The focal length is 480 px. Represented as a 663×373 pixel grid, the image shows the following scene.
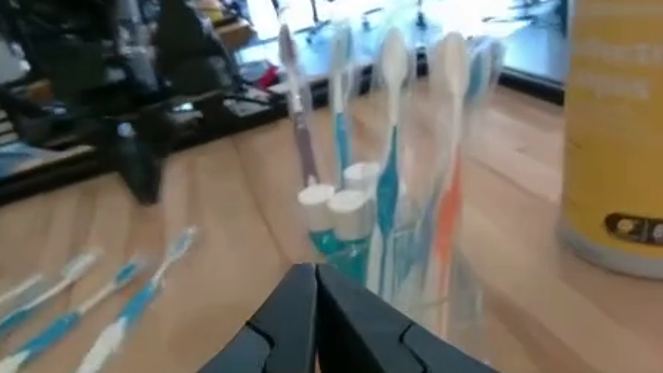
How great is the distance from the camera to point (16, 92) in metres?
0.625

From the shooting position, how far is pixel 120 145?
1.224ft

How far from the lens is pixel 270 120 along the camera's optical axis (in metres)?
0.687

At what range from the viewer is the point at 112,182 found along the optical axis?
0.613 metres

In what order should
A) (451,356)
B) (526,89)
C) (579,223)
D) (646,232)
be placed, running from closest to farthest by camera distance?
(451,356) → (646,232) → (579,223) → (526,89)

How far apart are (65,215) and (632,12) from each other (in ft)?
1.854

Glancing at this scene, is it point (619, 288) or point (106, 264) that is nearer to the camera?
point (619, 288)

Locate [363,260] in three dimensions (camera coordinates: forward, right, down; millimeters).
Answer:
(267, 17, 41)

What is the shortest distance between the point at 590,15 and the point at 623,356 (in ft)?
0.595

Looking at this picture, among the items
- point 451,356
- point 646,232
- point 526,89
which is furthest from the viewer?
point 526,89

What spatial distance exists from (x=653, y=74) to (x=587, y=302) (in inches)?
5.27

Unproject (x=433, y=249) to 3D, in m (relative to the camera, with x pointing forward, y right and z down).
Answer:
(0.255, 0.052, 0.033)

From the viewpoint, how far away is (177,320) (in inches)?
13.69

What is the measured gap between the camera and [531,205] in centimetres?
40.2

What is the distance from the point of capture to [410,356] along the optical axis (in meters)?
0.066

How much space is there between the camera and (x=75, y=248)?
473mm

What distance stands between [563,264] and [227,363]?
0.324 m

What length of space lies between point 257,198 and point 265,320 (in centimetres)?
42.9

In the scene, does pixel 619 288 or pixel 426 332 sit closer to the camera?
pixel 426 332

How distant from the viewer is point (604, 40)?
269 millimetres

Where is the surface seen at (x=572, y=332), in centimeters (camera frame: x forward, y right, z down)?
(28.7, 13.6, 8.4)

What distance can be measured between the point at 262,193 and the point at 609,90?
32.4 centimetres
